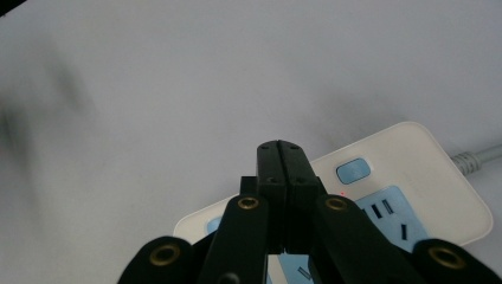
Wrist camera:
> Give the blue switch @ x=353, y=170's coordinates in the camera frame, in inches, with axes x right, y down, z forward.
2.3, 0.7, 5.9
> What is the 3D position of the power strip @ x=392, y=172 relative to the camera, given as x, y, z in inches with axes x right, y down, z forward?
3.1, 0.7, 5.7
